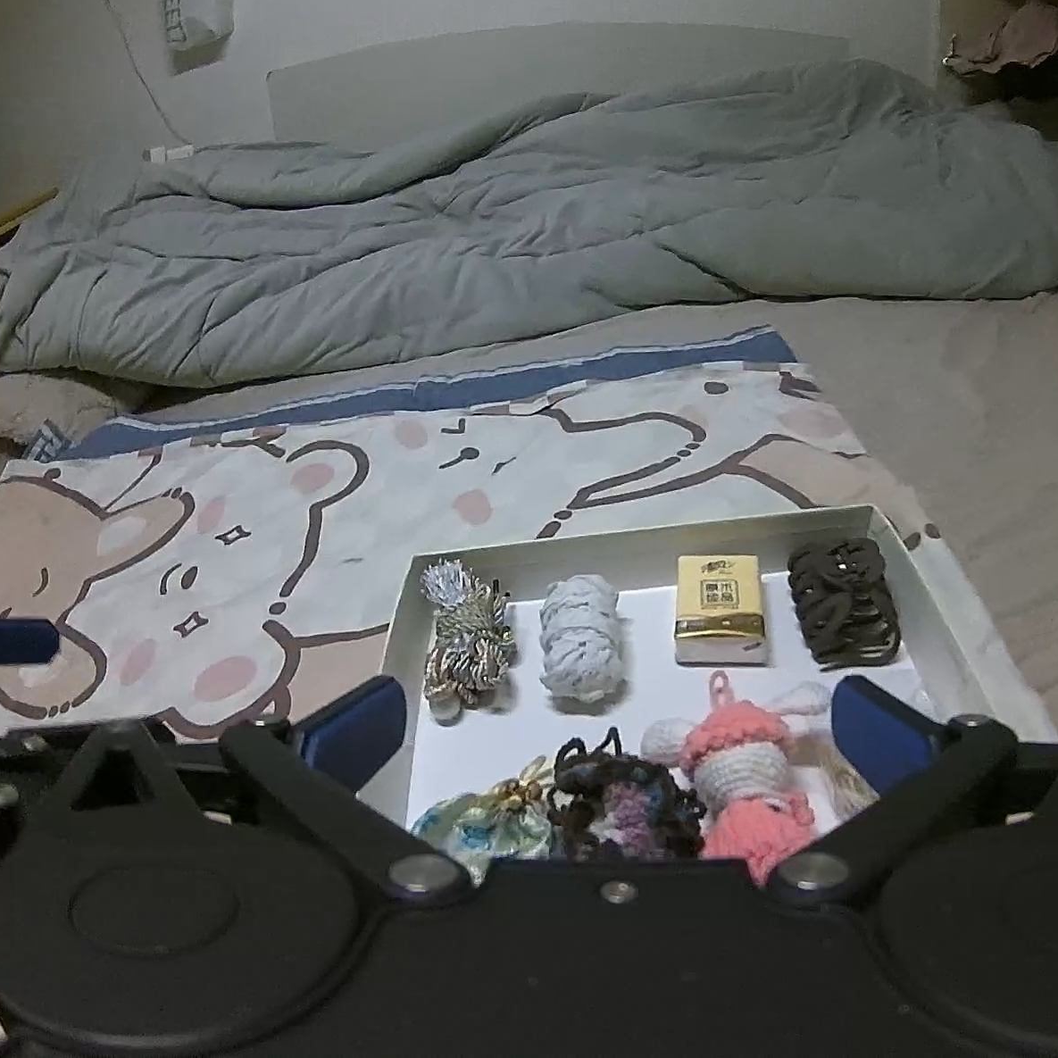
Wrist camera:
**how far is it the pink crochet doll @ (x=745, y=769) to the crumpled grey duvet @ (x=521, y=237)
Reply in plain English.**
In the real scene, the pink crochet doll and the crumpled grey duvet are separated by 731 millimeters, point to point.

**Estimate the distance from the camera to the yellow tissue pack. Reply in plain English.**
In this image, the depth of the yellow tissue pack is roughly 397 millimeters.

**will need to grip the grey knit roll, how wide is it
Reply in plain English.**
For the grey knit roll, the width is 49 millimeters.

**Distance of the pink crochet doll from the lens? Reply in plain English.**
The camera sees the pink crochet doll at a depth of 288 millimeters.

